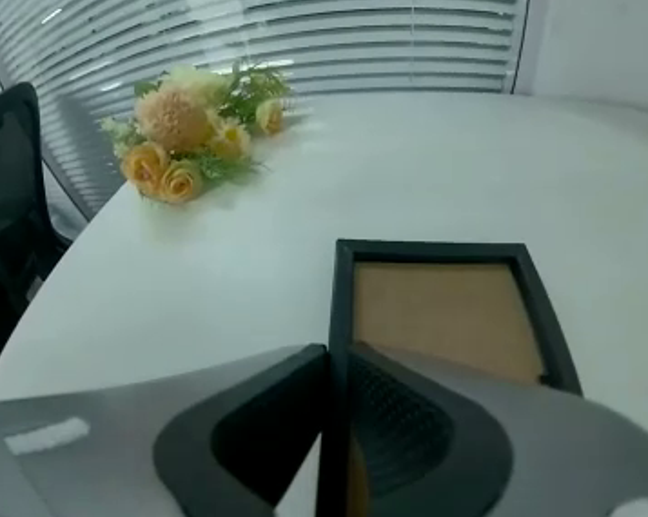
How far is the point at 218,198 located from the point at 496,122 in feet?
1.076

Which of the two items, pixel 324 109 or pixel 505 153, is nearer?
pixel 505 153

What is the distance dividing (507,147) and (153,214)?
365 mm

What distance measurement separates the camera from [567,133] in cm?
24.3

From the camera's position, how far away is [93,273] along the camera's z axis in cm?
20.3

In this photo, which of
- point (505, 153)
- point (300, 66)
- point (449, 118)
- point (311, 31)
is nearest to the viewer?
point (505, 153)

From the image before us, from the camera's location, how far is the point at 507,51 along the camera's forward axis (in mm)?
297

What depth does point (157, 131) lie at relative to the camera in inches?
8.52

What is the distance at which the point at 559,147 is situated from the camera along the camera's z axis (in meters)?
0.228

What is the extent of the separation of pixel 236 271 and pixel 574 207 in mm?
276

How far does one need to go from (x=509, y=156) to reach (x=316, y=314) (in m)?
0.239

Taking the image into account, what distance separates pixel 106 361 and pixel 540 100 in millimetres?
581

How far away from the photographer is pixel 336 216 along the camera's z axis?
208 millimetres

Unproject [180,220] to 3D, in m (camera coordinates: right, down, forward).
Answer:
(-0.128, -0.031, 0.229)

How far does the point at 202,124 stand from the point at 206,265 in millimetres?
148

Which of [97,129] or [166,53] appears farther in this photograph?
[97,129]

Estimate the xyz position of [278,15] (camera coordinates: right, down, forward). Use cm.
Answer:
(-7.3, -35.3, 30.5)

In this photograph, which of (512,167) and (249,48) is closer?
(512,167)

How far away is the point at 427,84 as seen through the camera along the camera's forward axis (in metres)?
0.363

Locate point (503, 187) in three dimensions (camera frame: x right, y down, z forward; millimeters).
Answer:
(155, -56, 203)

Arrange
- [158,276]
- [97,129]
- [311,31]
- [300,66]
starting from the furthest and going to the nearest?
[97,129], [300,66], [311,31], [158,276]

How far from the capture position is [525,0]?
0.225 meters

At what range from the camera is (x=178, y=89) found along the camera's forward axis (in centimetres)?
22.5
